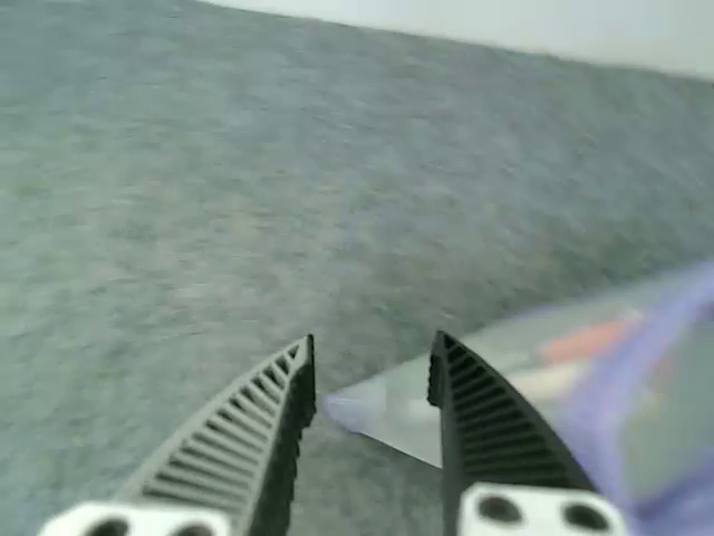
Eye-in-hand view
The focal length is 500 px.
1. For this image, determine the depth of the point at <630, 273>.
37.4 cm
2. Answer this for the image: the point at <374, 366> closer to the camera than the point at <205, 438>?
no
3. Which one is closer up, the point at <75, 262> or the point at <529, 199>?
the point at <75, 262>
4. Let me know the depth of the point at <433, 336>.
32.7 cm
5. Tell me how far into the scene the point at <549, 179> sits, measured from the camera.
40.0 cm
